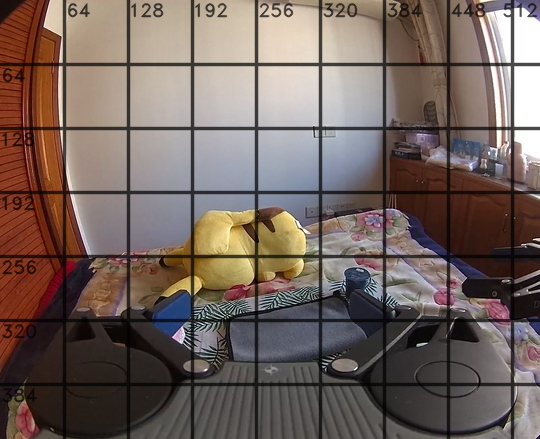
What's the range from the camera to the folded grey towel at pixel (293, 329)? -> 0.53 m
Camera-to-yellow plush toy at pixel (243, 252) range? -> 0.74 m
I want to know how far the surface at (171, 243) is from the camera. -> 1.76 m
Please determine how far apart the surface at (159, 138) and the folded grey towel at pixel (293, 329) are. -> 1.49 m
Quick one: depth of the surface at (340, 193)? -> 1.88 m
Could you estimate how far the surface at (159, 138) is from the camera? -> 1.47 m
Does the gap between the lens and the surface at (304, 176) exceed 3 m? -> no
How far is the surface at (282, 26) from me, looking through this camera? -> 1.31 m
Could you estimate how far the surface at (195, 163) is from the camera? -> 1.59 m
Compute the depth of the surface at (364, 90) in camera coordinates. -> 1.59 m
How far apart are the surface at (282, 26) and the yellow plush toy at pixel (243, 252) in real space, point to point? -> 1.62 m
